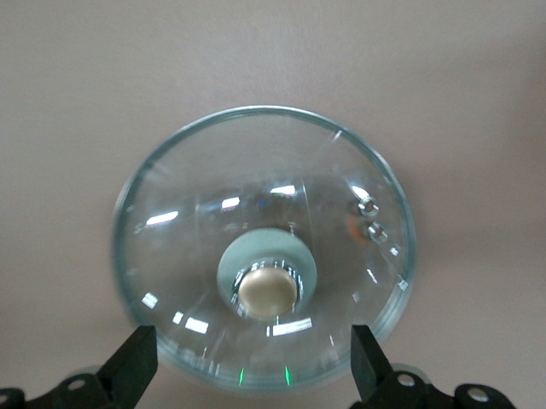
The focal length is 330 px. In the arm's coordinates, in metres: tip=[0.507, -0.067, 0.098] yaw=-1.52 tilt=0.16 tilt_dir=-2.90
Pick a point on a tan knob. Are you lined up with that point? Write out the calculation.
Tan knob: pixel (268, 290)
Where the gripper would land: (256, 291)
Error right in the picture ≈ 0.007 m
Error up in the picture ≈ 0.000 m
Picture right, in the arm's axes = (cos(yaw), sin(yaw)) = (cos(-1.52), sin(-1.52)) = (0.051, -0.999)
Picture up, in the arm's axes = (-sin(yaw), cos(yaw)) = (0.999, 0.051)
Move = error right * picture right + error up * picture up = 0.007 * (0.051, -0.999) + 0.000 * (0.999, 0.051) = (0.000, -0.007) m
Target = tip + move = (0.507, -0.067) + (0.000, -0.007) = (0.507, -0.074) m
Length of the move = sqrt(0.000^2 + (-0.007)^2) = 0.007 m
Lined up (within 0.02 m)? 0.007 < 0.02, so yes
